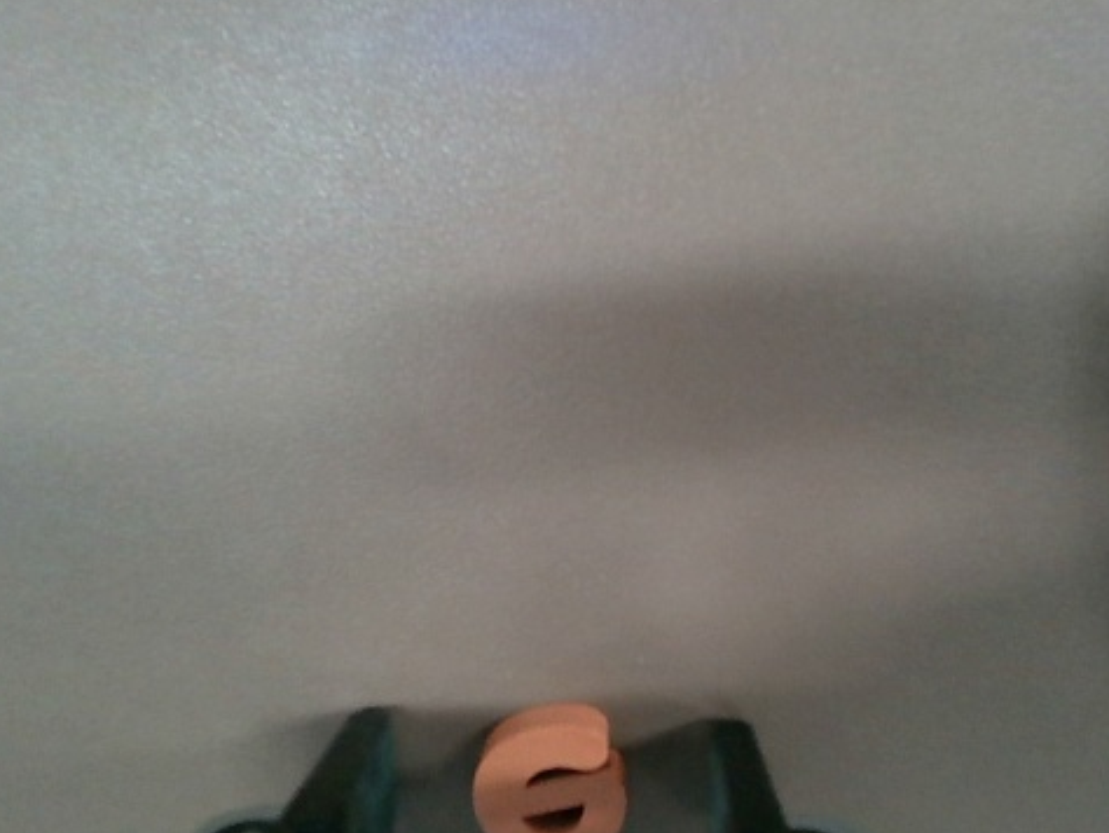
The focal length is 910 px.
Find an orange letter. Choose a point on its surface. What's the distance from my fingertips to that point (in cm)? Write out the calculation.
Where the fingertips would meet: at (552, 766), depth: about 16.4 cm
Orange letter: at (550, 778), depth: about 14.9 cm
Ahead = object depth - fingertip depth = 14.9 - 16.4 = -1.5 cm
Right of the fingertips: about 0.1 cm
Down from the fingertips: about -0.3 cm
Distance = sqrt(ahead^2 + right^2 + down^2) = sqrt((-1.5)^2 + 0.1^2 + (-0.3)^2) = 1.5 cm
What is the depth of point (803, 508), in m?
0.143
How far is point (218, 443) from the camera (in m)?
0.145
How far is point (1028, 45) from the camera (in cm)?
12.8
